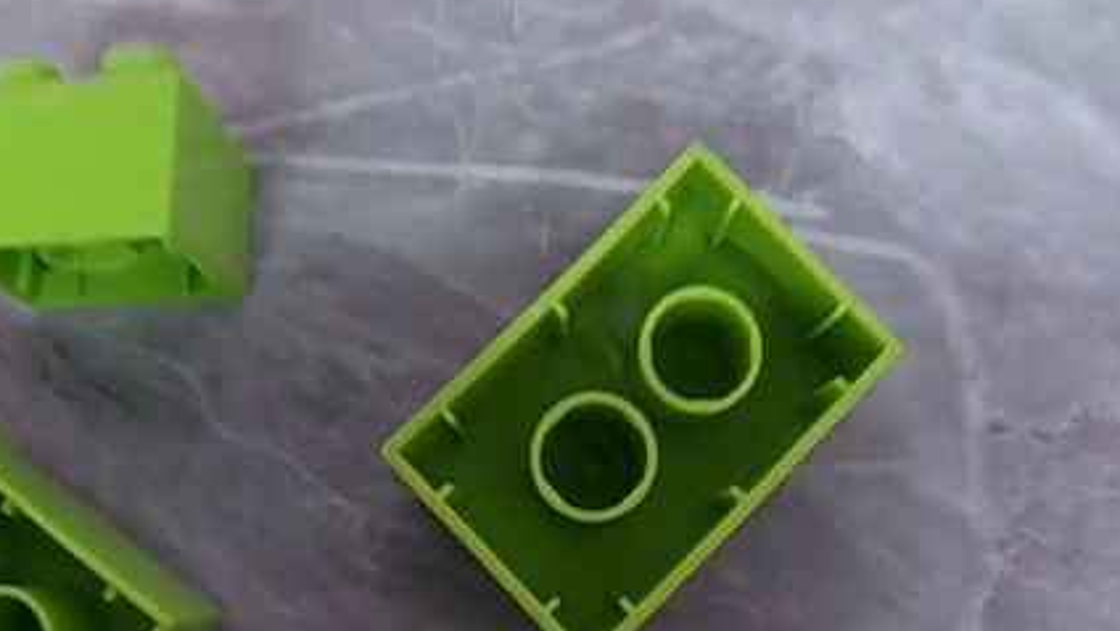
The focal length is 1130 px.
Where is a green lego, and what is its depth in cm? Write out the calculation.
Pixel: (696, 352)
Endpoints: (537, 302), (748, 513)
Apparent size = sqrt((748 - 537)^2 + (513 - 302)^2) = 298 px
True size: about 3.1 cm
Depth = focal length * true size / apparent size = 1130 * 3.1 / 298 = 11.8 cm
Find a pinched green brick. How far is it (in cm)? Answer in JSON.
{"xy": [93, 191], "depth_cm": 11.7}
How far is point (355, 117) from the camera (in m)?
0.147
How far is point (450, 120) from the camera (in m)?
0.146
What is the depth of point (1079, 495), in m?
0.125
